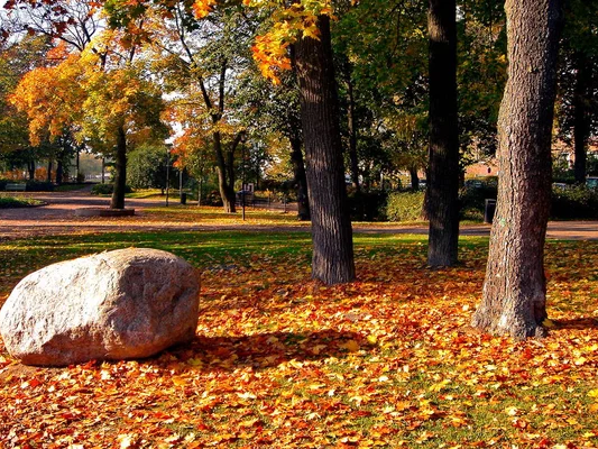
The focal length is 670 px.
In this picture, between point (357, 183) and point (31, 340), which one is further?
point (357, 183)

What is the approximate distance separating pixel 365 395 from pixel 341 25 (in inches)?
361

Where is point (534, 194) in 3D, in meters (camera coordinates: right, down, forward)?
(2.22, -0.28, 6.36)

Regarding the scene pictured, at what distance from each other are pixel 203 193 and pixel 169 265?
134 ft

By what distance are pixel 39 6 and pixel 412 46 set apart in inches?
262

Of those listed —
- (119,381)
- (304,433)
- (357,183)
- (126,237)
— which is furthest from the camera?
(357,183)

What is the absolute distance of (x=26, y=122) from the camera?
52.8 meters

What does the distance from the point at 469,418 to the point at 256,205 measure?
4020 cm

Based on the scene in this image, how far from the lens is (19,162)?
66266 mm

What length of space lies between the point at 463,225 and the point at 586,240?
366 inches

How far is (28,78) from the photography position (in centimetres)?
3031

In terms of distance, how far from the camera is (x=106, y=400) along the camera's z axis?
567cm

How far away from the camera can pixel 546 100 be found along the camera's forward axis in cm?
631

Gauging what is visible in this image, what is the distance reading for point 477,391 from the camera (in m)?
5.21

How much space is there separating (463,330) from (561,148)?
41309 mm

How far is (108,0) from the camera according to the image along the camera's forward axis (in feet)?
30.9

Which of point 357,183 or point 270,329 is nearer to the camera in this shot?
point 270,329

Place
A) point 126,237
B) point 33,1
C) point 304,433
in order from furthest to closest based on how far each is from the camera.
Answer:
1. point 126,237
2. point 33,1
3. point 304,433

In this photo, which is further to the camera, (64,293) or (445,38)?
(445,38)

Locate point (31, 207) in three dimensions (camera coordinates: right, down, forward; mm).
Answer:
(-14542, -947, 36500)

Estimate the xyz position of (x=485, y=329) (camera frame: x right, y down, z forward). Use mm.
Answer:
(1845, 1039, 6688)

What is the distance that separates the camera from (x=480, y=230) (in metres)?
20.8

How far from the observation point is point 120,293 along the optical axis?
6244 millimetres
